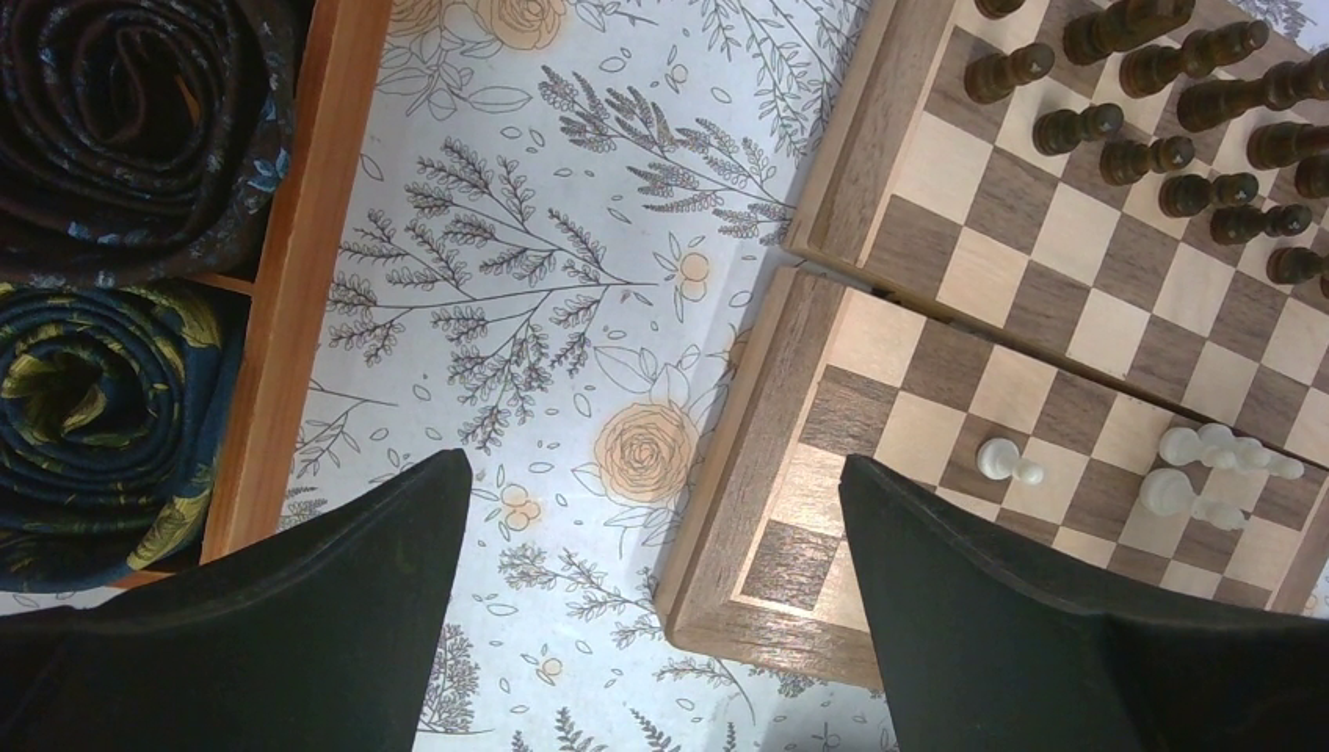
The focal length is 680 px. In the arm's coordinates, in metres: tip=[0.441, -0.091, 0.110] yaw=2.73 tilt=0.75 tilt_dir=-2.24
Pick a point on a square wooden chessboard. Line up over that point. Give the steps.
Square wooden chessboard: at (980, 226)
Where the gripper would land: (598, 392)
Gap right in the image: about 0.134 m
Gap up in the image: about 0.061 m
Image right, in the arm's axes = (cos(yaw), sin(yaw)) = (cos(2.73), sin(2.73)) = (-0.916, 0.400)
Image up, in the arm's axes = (-sin(yaw), cos(yaw)) = (-0.400, -0.916)
Move = gap right * image right + gap up * image up = 0.134 * (-0.916, 0.400) + 0.061 * (-0.400, -0.916) = (-0.147, -0.002) m
New position = tip + move = (0.441, -0.091) + (-0.147, -0.002) = (0.294, -0.093) m
Length of the move = sqrt((-0.147)^2 + (-0.002)^2) = 0.147 m
Lined up before moving (within 0.02 m)? 0.147 >= 0.02, so no
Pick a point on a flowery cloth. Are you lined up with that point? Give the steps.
Flowery cloth: at (593, 140)
Where the gripper would land: (598, 392)
Gap right in the image: about -0.001 m
Gap up in the image: about 0.089 m
Image right, in the arm's axes = (cos(yaw), sin(yaw)) = (cos(2.73), sin(2.73)) = (-0.916, 0.400)
Image up, in the arm's axes = (-sin(yaw), cos(yaw)) = (-0.400, -0.916)
Move = gap right * image right + gap up * image up = -0.001 * (-0.916, 0.400) + 0.089 * (-0.400, -0.916) = (-0.035, -0.082) m
New position = tip + move = (0.441, -0.091) + (-0.035, -0.082) = (0.406, -0.173) m
Length of the move = sqrt((-0.035)^2 + (-0.082)^2) = 0.089 m
Lined up (within 0.02 m)? 0.089 >= 0.02, so no
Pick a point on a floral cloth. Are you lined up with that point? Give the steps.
Floral cloth: at (144, 82)
Where the gripper would land: (598, 392)
Gap right in the image: about -0.125 m
Gap up in the image: about 0.093 m
Image right, in the arm's axes = (cos(yaw), sin(yaw)) = (cos(2.73), sin(2.73)) = (-0.916, 0.400)
Image up, in the arm's axes = (-sin(yaw), cos(yaw)) = (-0.400, -0.916)
Move = gap right * image right + gap up * image up = -0.125 * (-0.916, 0.400) + 0.093 * (-0.400, -0.916) = (0.077, -0.135) m
New position = tip + move = (0.441, -0.091) + (0.077, -0.135) = (0.518, -0.226) m
Length of the move = sqrt(0.077^2 + (-0.135)^2) = 0.155 m
Lined up (within 0.02 m)? 0.155 >= 0.02, so no
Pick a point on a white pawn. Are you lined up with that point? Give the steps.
White pawn: at (1003, 466)
Where the gripper would land: (598, 392)
Gap right in the image: about 0.149 m
Gap up in the image: about -0.028 m
Image right, in the arm's axes = (cos(yaw), sin(yaw)) = (cos(2.73), sin(2.73)) = (-0.916, 0.400)
Image up, in the arm's axes = (-sin(yaw), cos(yaw)) = (-0.400, -0.916)
Move = gap right * image right + gap up * image up = 0.149 * (-0.916, 0.400) + (-0.028) * (-0.400, -0.916) = (-0.125, 0.085) m
New position = tip + move = (0.441, -0.091) + (-0.125, 0.085) = (0.316, -0.006) m
Length of the move = sqrt((-0.125)^2 + 0.085^2) = 0.151 m
Lined up (within 0.02 m)? 0.151 >= 0.02, so no
